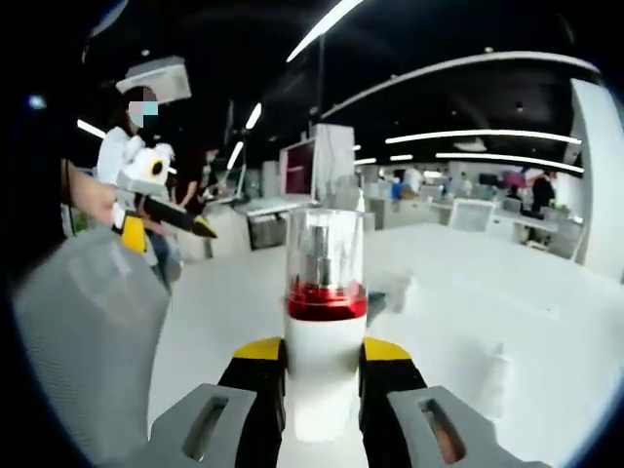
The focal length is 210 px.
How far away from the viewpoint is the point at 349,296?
87 mm

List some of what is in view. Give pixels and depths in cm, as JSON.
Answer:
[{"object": "white pump bottle", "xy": [324, 331], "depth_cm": 8.3}]

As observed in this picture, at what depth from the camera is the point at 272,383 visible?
6.2cm

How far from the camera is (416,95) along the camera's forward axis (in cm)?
271.9

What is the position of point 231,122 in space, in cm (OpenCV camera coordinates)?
(-68.8, -90.4, 121.9)

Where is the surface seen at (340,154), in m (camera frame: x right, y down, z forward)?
(0.364, -2.022, 4.323)

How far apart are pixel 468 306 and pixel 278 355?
0.341m

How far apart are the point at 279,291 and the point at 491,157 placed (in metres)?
5.615

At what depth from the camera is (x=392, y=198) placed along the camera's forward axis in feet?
9.855

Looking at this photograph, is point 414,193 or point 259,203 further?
point 414,193

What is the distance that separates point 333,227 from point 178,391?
0.238m

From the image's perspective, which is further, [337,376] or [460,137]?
[460,137]

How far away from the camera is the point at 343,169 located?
4.299m

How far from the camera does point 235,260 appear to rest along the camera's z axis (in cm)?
55.3

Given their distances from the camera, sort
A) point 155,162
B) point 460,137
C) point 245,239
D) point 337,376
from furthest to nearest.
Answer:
point 460,137, point 245,239, point 155,162, point 337,376

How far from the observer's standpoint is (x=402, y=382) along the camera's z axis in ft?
0.203

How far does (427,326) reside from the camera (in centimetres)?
25.6

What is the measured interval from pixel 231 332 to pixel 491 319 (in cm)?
40.4
